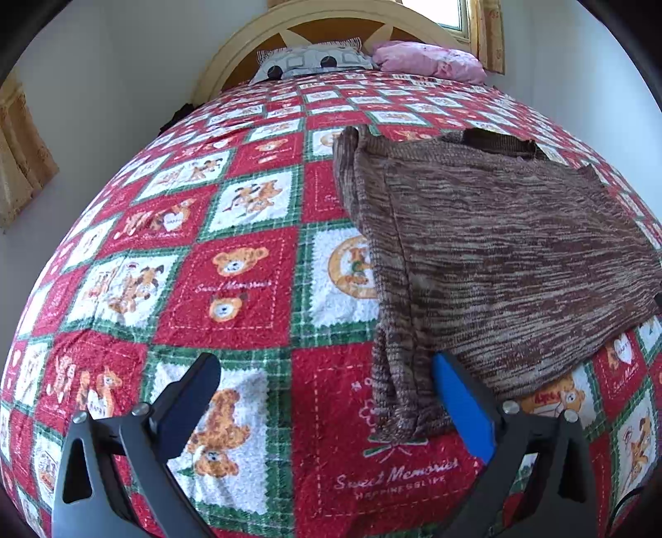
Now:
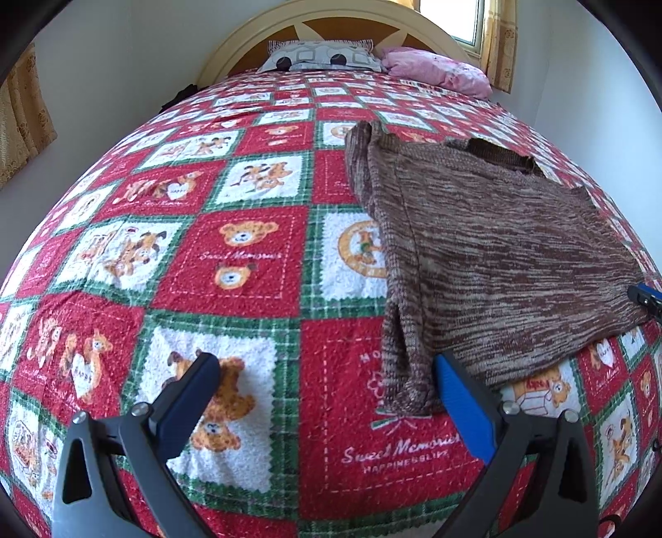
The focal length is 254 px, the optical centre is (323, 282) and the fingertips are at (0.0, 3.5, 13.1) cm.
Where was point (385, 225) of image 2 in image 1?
[371, 243]
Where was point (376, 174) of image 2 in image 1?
[362, 185]
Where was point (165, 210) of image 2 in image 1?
[162, 243]
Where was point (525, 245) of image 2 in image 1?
[530, 242]
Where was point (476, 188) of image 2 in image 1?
[474, 184]
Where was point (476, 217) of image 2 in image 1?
[475, 218]
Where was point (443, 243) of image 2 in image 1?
[437, 254]
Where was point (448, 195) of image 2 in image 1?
[443, 197]
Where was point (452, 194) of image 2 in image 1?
[447, 194]
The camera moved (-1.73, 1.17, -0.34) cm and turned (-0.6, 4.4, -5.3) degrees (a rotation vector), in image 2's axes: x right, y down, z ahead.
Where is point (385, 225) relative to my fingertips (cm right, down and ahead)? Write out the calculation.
In image 1: (371, 243)
Lens distortion: too large to triangulate
Estimated depth ≈ 13.6 cm
Right of the camera ≈ 3.5 cm
Down from the camera ≈ -3.1 cm
Offset = (right, down, depth) − fingertips = (3.5, -3.1, 13.6) − (0.0, 3.5, 13.1) = (3.5, -6.6, 0.5) cm
Is that point where the fingertips would close? no
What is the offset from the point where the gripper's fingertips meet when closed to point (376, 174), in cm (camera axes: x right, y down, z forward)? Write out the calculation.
In image 1: (362, 185)
Lens distortion: small
Without the rotation = (362, 185) rotated by (0.6, -4.4, 5.3) degrees = (351, 186)
Shift in x = 351 − 376 = -25 px
Pixels from centre = 351 − 323 = 28 px
Depth = (focal length × move right − pixels from centre × move ahead) ÷ shift = (254 × (-1.73) − 28 × (-0.34)) ÷ (-25) = (-439.42 − (-9.52)) ÷ (-25) = -429.9 ÷ (-25) = 17.2 cm
Right of the camera ≈ 3.9 cm
Down from the camera ≈ -7.9 cm
Offset = (right, down, depth) − fingertips = (3.9, -7.9, 17.2) − (0.0, 3.5, 13.1) = (3.9, -11.4, 4.1) cm
Is that point where the fingertips would close? no
